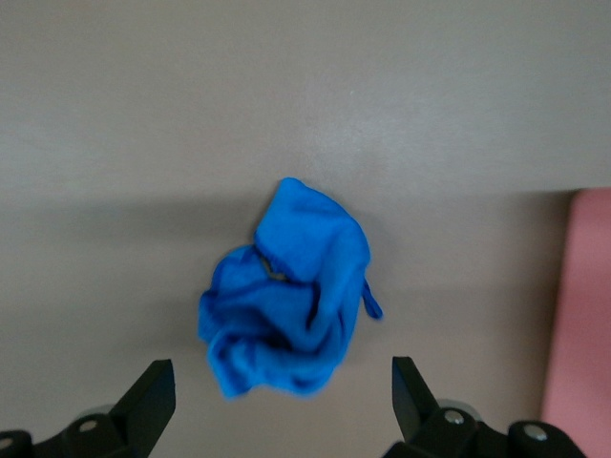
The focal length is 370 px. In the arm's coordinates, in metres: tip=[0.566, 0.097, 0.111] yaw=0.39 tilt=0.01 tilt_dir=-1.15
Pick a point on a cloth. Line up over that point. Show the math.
Cloth: at (279, 307)
Spot straight below the gripper: (289, 307)
Error right in the image: about -0.007 m
Error up in the image: about 0.000 m
Image right, in the arm's axes = (cos(yaw), sin(yaw)) = (cos(0.39), sin(0.39)) = (0.925, 0.380)
Image up, in the arm's axes = (-sin(yaw), cos(yaw)) = (-0.380, 0.925)
Move = error right * image right + error up * image up = -0.007 * (0.925, 0.380) + 0.000 * (-0.380, 0.925) = (-0.006, -0.003) m
Target = tip + move = (0.566, 0.097) + (-0.006, -0.003) = (0.560, 0.094) m
Length of the move = sqrt((-0.006)^2 + (-0.003)^2) = 0.007 m
Already lined up (within 0.02 m)? 0.007 < 0.02, so yes
